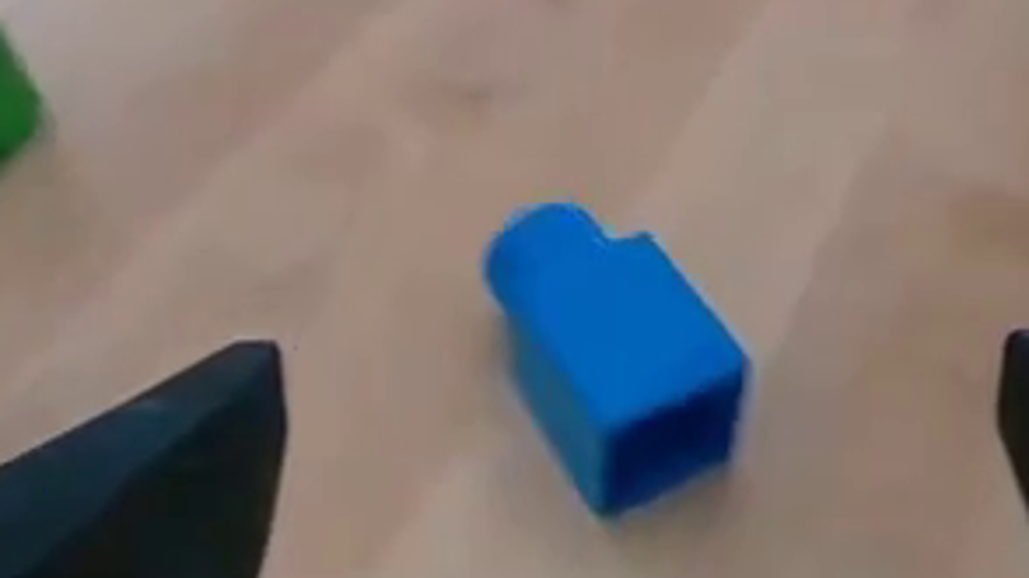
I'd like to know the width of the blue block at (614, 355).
~4.1 centimeters
